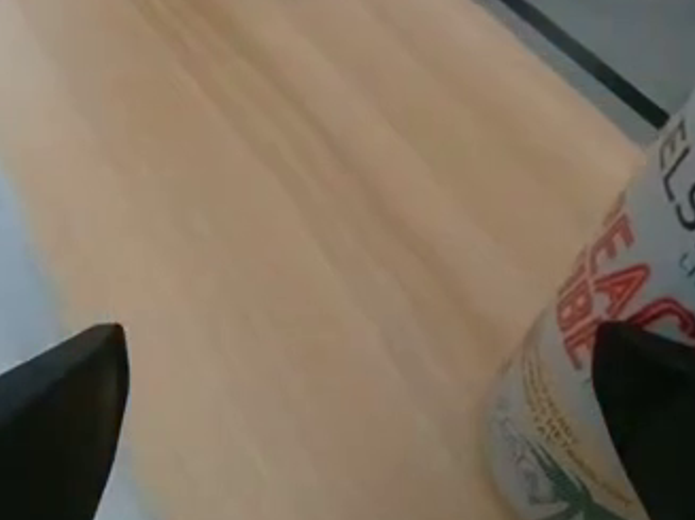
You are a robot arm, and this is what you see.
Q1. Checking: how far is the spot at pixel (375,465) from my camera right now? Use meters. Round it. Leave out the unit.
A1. 0.17

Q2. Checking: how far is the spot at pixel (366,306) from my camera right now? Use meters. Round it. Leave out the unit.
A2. 0.19

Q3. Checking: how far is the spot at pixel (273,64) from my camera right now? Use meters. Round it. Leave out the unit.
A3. 0.25

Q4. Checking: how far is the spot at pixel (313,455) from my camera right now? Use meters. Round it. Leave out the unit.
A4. 0.17

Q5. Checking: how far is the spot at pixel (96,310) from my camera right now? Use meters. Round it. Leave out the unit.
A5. 0.18

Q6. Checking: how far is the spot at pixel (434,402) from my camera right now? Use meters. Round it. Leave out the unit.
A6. 0.18

